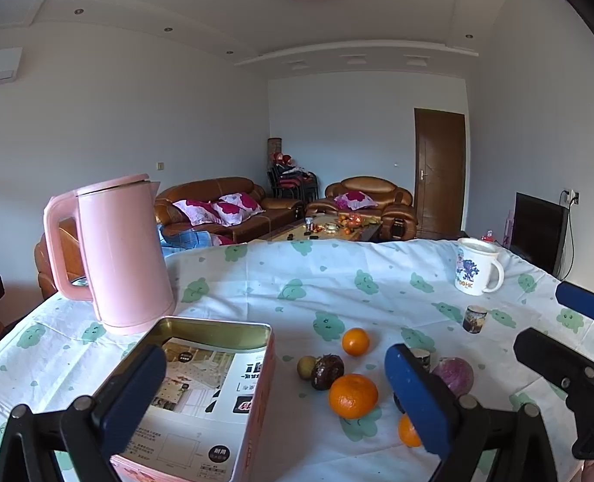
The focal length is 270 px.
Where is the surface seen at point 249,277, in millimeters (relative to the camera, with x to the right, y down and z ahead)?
(-88, 66, 477)

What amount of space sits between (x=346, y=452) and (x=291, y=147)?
15.896ft

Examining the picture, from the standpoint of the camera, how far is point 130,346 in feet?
0.961

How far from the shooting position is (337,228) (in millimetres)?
2184

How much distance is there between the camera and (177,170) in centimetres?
287.1

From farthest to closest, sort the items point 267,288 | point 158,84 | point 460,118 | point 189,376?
1. point 460,118
2. point 158,84
3. point 267,288
4. point 189,376

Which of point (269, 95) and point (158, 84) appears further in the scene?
point (269, 95)

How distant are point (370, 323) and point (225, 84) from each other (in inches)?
163.30

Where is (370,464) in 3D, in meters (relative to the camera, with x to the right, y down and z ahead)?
(0.066, 0.179, 0.152)

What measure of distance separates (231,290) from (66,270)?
0.948 ft

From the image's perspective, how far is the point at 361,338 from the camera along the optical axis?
29.3cm

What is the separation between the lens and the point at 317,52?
3223mm

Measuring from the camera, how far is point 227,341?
30.0 centimetres

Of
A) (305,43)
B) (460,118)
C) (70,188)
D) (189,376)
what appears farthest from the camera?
(460,118)

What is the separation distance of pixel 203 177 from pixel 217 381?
11.137 ft

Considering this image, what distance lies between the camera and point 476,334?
1.048 feet

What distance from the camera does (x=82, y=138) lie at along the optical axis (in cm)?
169.8

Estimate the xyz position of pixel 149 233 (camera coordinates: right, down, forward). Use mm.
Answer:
(-213, -15, 344)

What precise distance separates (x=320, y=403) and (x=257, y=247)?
34.7 centimetres

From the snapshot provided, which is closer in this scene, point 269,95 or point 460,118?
point 460,118

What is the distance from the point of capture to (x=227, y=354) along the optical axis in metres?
0.295

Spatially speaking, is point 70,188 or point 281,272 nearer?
point 281,272

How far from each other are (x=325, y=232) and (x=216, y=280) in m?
1.661
